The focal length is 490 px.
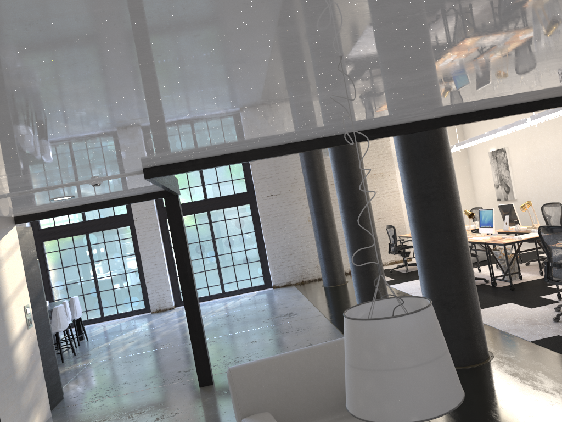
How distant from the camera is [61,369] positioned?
7.69 meters

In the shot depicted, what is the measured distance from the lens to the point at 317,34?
1.55 meters

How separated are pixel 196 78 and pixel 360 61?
2.15 feet

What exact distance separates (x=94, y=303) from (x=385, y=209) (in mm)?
7614

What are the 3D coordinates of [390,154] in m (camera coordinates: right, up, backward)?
(2.80, 1.63, -12.44)

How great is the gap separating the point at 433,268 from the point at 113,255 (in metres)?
9.25

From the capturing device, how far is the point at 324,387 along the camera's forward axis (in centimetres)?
328

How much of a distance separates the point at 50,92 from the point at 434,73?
171cm

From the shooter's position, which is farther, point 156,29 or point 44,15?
point 156,29

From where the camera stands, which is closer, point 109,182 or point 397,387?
point 397,387

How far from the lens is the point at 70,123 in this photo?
2.05 m

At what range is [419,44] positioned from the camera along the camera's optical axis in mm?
1852

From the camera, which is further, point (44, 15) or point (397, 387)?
point (397, 387)

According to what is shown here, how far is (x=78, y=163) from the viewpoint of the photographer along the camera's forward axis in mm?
2976

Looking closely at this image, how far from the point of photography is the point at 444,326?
4714 millimetres

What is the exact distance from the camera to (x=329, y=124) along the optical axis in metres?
3.26

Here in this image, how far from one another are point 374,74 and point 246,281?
414 inches

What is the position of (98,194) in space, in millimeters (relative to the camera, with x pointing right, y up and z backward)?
(-1799, 239, -4797)

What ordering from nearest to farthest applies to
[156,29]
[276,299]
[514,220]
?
[156,29], [514,220], [276,299]

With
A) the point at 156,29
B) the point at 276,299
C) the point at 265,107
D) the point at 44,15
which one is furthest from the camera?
the point at 276,299

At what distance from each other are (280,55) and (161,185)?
2873 millimetres

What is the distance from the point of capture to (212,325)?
8.95 metres

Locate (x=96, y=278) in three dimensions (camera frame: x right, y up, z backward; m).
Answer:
(-4.54, -1.47, -12.00)
